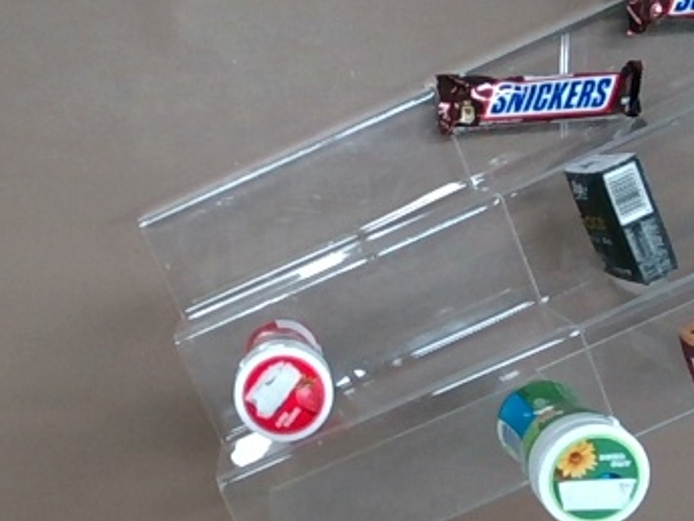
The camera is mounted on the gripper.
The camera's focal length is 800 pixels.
What's the distance to the spot at column 371, row 312 from the camera position?
A. 0.578 m B. 1.142 m C. 2.259 m
A. 0.578 m
farther from camera: the spot at column 578, row 471 or the spot at column 664, row 242?
A. the spot at column 578, row 471 B. the spot at column 664, row 242
B. the spot at column 664, row 242
does the spot at column 465, row 304 sit closer to the lens than the spot at column 294, row 338 does
A. Yes B. No
B. No
distance camera the spot at column 409, row 445
A. 0.305 m B. 0.503 m C. 0.830 m
B. 0.503 m
What's the distance from my viewpoint to the spot at column 519, row 344?
A. 0.571 m B. 0.857 m C. 0.381 m
A. 0.571 m
